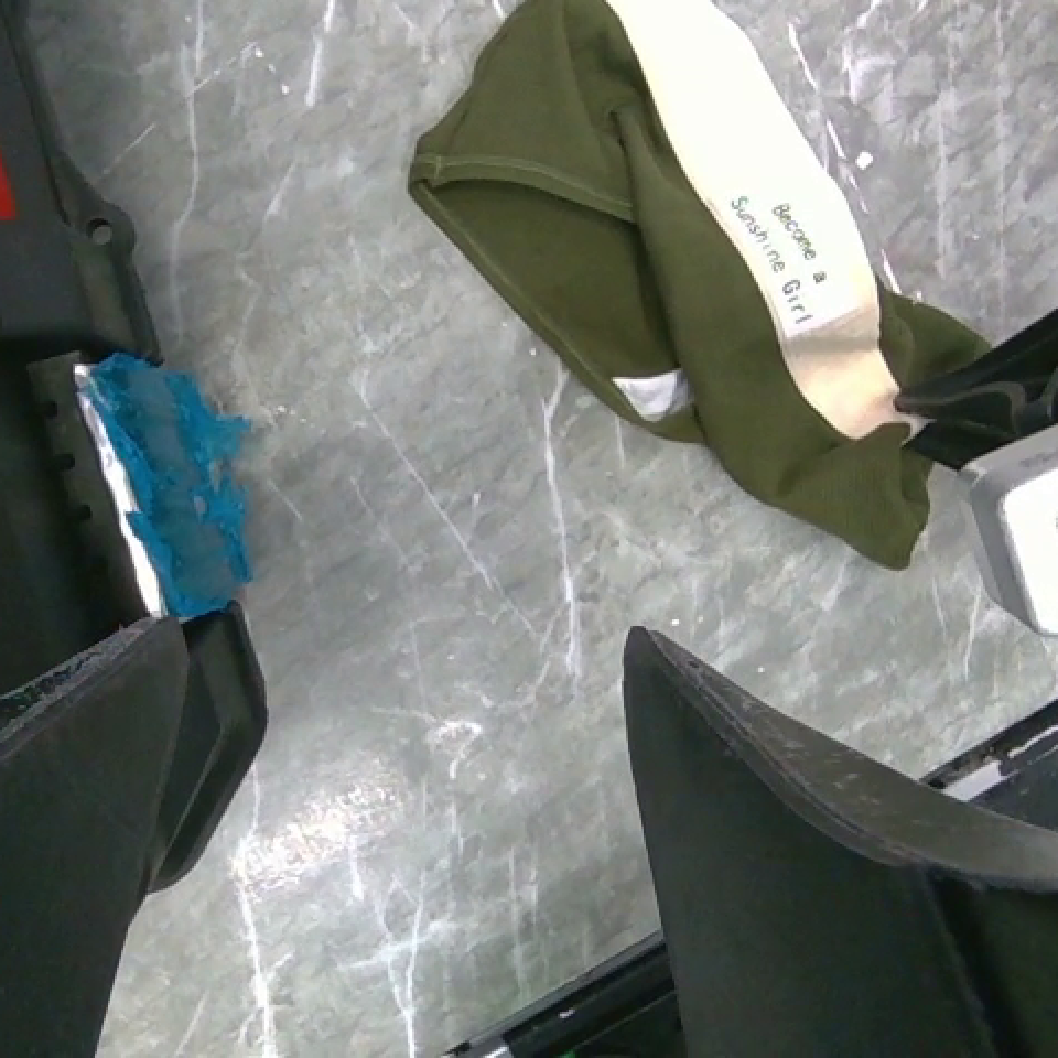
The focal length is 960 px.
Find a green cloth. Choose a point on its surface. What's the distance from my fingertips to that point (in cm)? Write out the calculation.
Where the fingertips would meet: pixel (401, 647), depth ≈ 14.9 cm
Green cloth: pixel (549, 186), depth ≈ 35.2 cm
Ahead = object depth − fingertip depth = 35.2 − 14.9 = 20.3 cm
Right of the fingertips ≈ 4.7 cm
Down from the fingertips ≈ -14.7 cm
Straight-line distance = √(ahead² + right² + down²) = √(20.3² + 4.7² + (-14.7)²) = 25.5 cm
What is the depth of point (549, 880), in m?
0.398
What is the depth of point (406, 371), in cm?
37.4
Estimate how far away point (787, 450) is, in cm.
37.3
